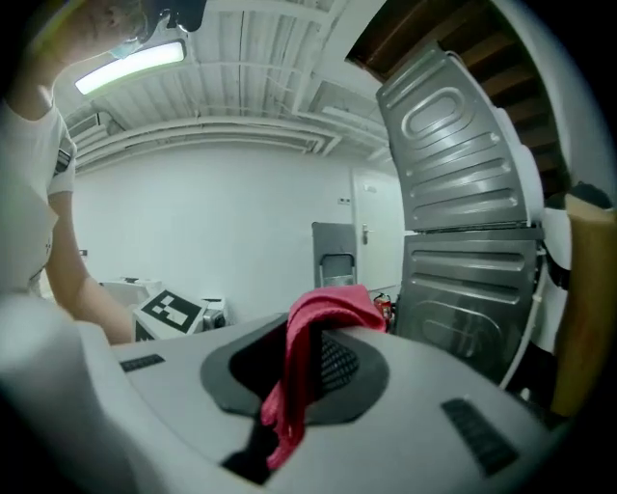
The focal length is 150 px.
Q1. Does the gap between the lens and the spot at <195, 157> exceed 3 metres?
A. No
B. Yes
A1. A. No

Q2. How long would a straight line from the spot at <218, 210> to the cloth near <295, 349> be?
A. 1.04 metres
B. 1.93 metres
A2. B. 1.93 metres

Q3. How far from the camera would you say the spot at <322, 321> is?
A. 0.15 metres
B. 0.05 metres
C. 0.03 metres
D. 0.09 metres
A3. D. 0.09 metres

Q4. The spot at <191, 242> and the cloth near <295, 349>: which of them is farther from the lens?
A. the cloth near <295, 349>
B. the spot at <191, 242>
A4. B. the spot at <191, 242>

Q5. the camera and the spot at <375, 287> more than 1.1 metres apart?
A. Yes
B. No
A5. A. Yes

Q6. Work out which of the spot at <325, 216> and the spot at <218, 210> is closer to the camera.
A. the spot at <325, 216>
B. the spot at <218, 210>
A6. B. the spot at <218, 210>

Q7. So how far away from us is the spot at <296, 176> in this picture?
A. 0.93 metres
B. 4.05 metres
C. 1.94 metres
D. 8.43 metres
A7. C. 1.94 metres

